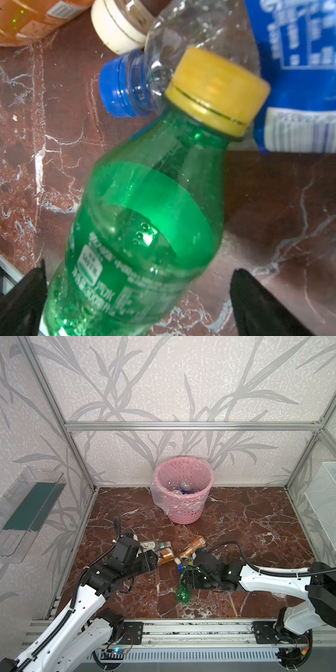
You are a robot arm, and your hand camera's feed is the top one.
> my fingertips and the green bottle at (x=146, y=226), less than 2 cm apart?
no
